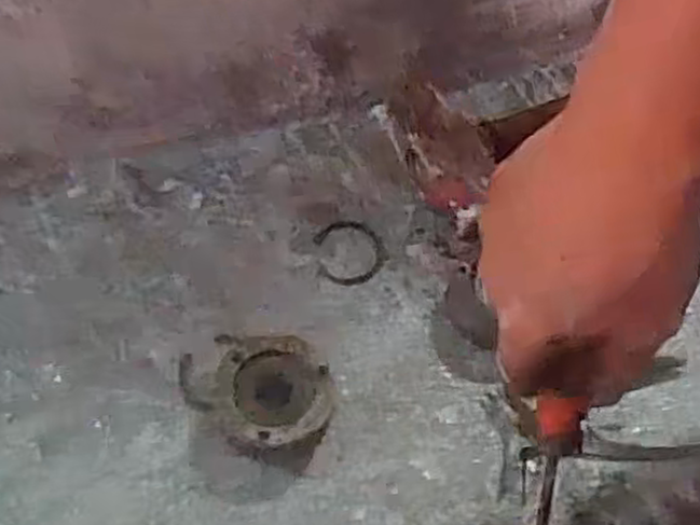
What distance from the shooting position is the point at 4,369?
0.50m

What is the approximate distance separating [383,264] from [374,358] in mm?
67

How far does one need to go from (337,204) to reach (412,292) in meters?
0.09

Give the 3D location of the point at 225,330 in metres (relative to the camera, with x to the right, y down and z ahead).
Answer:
(-0.077, 0.043, 0.522)

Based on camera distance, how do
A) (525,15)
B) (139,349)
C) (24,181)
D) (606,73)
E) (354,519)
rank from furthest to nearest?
1. (525,15)
2. (24,181)
3. (139,349)
4. (354,519)
5. (606,73)

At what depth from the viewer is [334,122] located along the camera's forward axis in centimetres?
60.2

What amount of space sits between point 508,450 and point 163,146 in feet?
1.02

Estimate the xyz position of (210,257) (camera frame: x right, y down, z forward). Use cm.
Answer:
(-9.1, -0.3, 54.7)

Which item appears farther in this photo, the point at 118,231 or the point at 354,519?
the point at 118,231

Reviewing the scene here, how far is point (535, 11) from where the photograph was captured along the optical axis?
0.63 metres

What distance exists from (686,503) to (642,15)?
31.1cm

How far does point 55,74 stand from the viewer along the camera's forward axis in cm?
54.1

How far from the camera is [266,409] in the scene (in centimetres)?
46.2

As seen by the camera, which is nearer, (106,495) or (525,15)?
(106,495)

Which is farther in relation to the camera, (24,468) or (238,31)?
(238,31)

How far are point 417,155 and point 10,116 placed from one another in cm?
26.4

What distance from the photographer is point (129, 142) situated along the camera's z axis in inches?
22.77

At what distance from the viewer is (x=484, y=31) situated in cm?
62.8

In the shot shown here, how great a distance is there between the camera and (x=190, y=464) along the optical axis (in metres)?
0.48

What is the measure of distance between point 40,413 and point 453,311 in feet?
0.84

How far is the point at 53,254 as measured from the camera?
54.3 centimetres

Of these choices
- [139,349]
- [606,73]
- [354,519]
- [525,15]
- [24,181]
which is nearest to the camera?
[606,73]

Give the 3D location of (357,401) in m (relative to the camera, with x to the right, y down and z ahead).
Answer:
(0.005, 0.084, 0.500)
